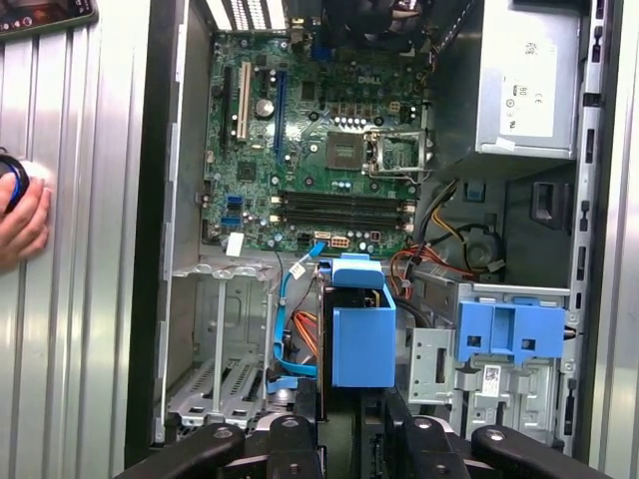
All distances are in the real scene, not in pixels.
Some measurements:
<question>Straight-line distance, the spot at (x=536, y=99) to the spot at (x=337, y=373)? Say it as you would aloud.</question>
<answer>twelve inches</answer>
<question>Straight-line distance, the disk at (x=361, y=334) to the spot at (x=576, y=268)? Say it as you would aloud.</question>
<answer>ten inches</answer>
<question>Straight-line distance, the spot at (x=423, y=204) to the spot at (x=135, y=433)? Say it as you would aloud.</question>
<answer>fourteen inches</answer>
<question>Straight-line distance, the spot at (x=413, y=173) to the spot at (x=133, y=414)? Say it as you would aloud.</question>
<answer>fourteen inches</answer>
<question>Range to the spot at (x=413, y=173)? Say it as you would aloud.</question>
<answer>eighteen inches</answer>
